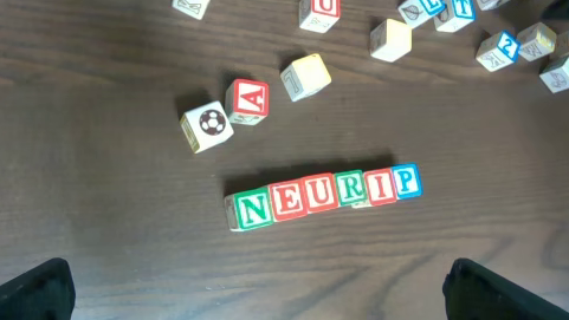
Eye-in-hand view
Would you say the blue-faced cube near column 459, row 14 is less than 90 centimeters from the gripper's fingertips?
yes

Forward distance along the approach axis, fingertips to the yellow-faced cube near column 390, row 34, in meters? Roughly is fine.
0.32 meters

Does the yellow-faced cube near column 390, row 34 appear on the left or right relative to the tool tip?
right

